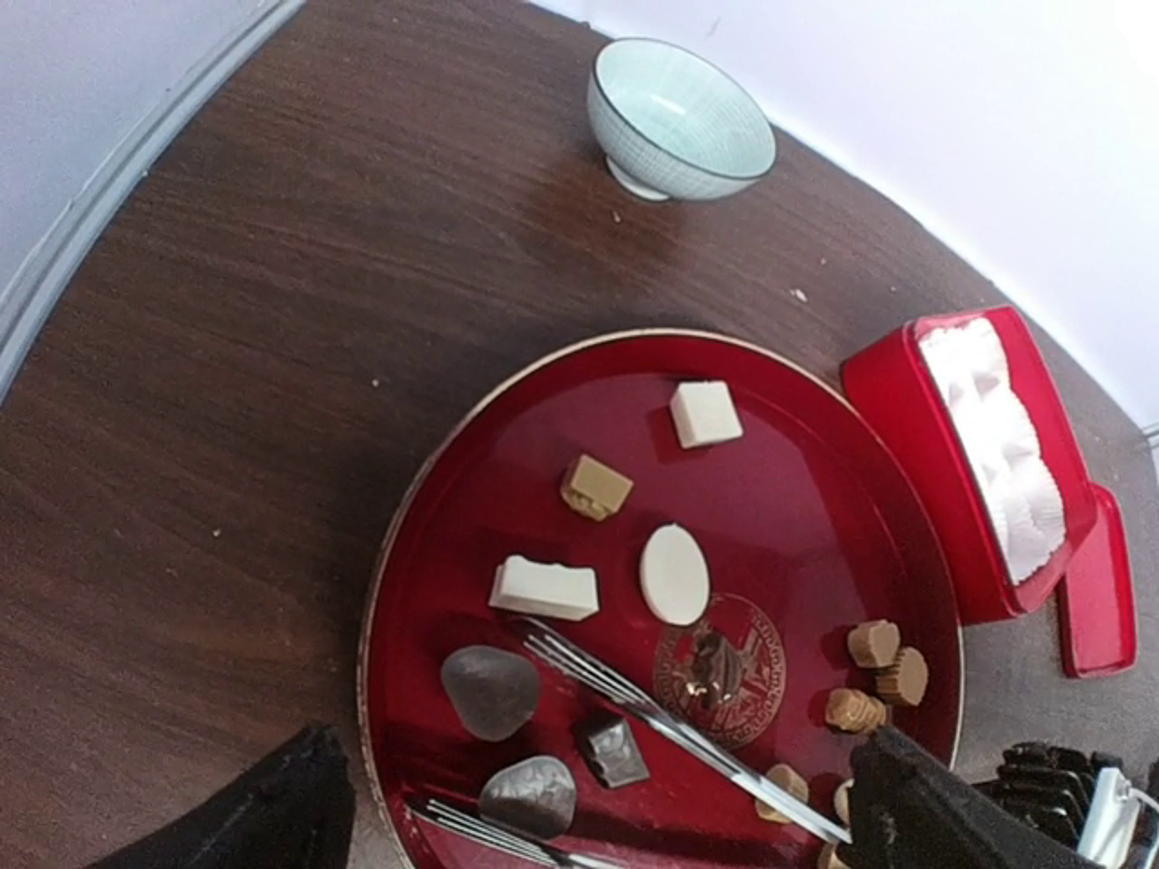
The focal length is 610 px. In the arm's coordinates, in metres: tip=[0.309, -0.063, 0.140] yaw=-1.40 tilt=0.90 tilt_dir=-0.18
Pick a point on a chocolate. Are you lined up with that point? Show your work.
Chocolate: at (609, 750)
Spot straight below the gripper: (469, 729)
Gap right in the image: about 0.048 m
Gap up in the image: about -0.006 m
Image right, in the arm's axes = (cos(yaw), sin(yaw)) = (cos(-1.40), sin(-1.40)) = (0.170, -0.985)
Image up, in the arm's axes = (-sin(yaw), cos(yaw)) = (0.985, 0.170)
Move = gap right * image right + gap up * image up = 0.048 * (0.170, -0.985) + (-0.006) * (0.985, 0.170) = (0.002, -0.048) m
New position = tip + move = (0.309, -0.063) + (0.002, -0.048) = (0.311, -0.111) m
Distance to move = sqrt(0.002^2 + (-0.048)^2) = 0.048 m
Lined up (within 0.02 m)? 0.048 >= 0.02, so no
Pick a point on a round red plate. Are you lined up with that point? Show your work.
Round red plate: at (806, 520)
Spot straight below the gripper: (469, 729)
Gap right in the image: about 0.167 m
Gap up in the image: about 0.096 m
Image right, in the arm's axes = (cos(yaw), sin(yaw)) = (cos(-1.40), sin(-1.40)) = (0.170, -0.985)
Image up, in the arm's axes = (-sin(yaw), cos(yaw)) = (0.985, 0.170)
Move = gap right * image right + gap up * image up = 0.167 * (0.170, -0.985) + 0.096 * (0.985, 0.170) = (0.123, -0.148) m
New position = tip + move = (0.309, -0.063) + (0.123, -0.148) = (0.432, -0.211) m
Distance to move = sqrt(0.123^2 + (-0.148)^2) = 0.192 m
Lined up (within 0.02 m)? 0.192 >= 0.02, so no
